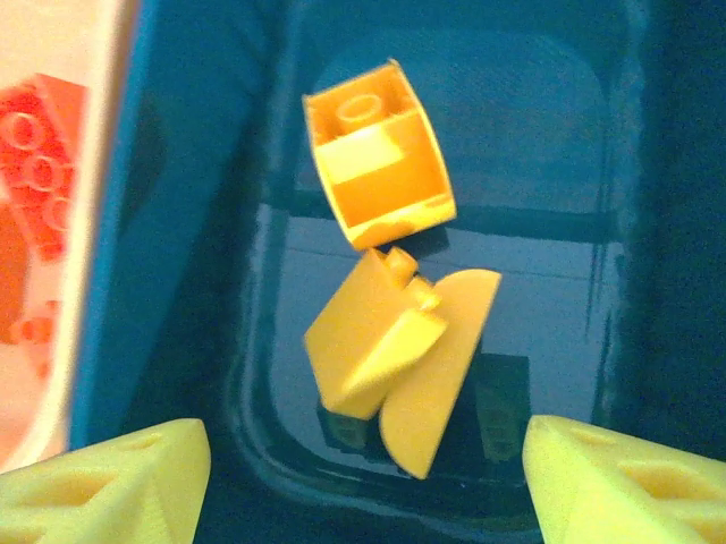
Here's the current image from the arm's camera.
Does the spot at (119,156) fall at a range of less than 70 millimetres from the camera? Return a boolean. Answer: false
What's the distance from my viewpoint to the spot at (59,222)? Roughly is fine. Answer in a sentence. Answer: The z-distance from the camera to the spot at (59,222) is 166 millimetres.
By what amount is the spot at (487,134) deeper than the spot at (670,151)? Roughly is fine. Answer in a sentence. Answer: Along the depth axis, the spot at (487,134) lies beyond the spot at (670,151) by 25 millimetres.
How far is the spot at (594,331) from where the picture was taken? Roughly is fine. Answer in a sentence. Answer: Measured from the camera, the spot at (594,331) is 152 millimetres away.
